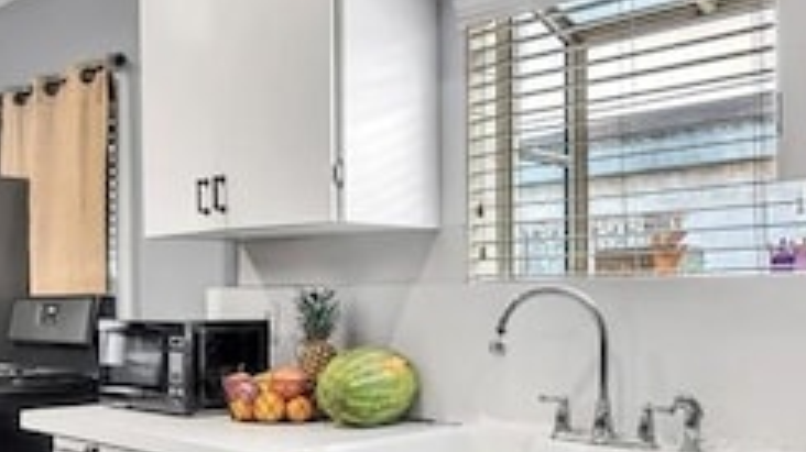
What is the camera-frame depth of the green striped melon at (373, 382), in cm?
234.4
